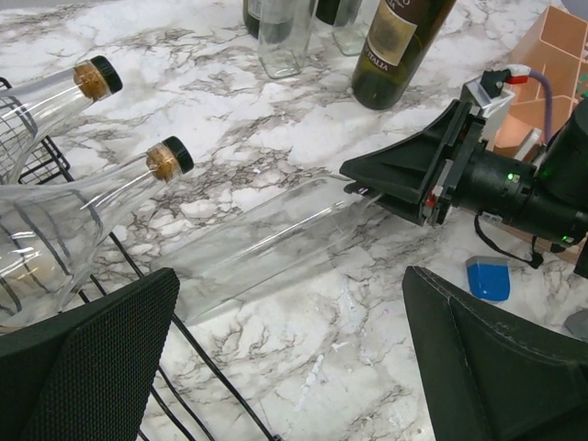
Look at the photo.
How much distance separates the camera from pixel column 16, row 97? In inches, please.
12.3 in

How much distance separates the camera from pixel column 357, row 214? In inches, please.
19.0 in

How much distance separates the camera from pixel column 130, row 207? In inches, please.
11.5 in

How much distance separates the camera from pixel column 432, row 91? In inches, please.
22.8 in

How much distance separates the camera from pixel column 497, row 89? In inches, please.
14.3 in

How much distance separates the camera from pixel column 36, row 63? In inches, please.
19.7 in

